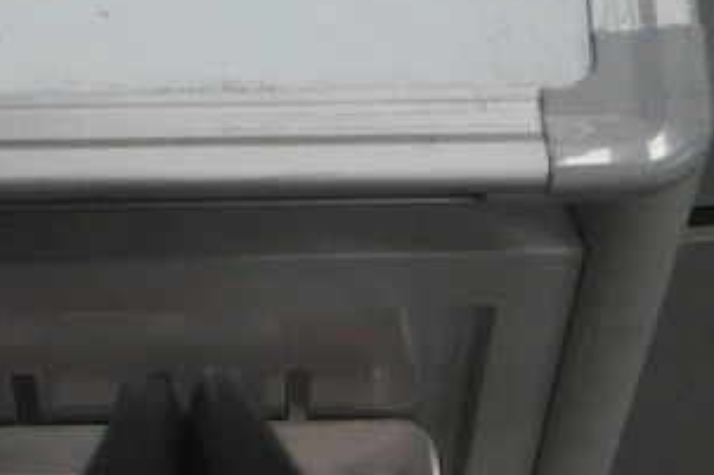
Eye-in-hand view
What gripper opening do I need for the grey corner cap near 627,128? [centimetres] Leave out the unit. 3.1
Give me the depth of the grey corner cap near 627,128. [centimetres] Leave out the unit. 22.4
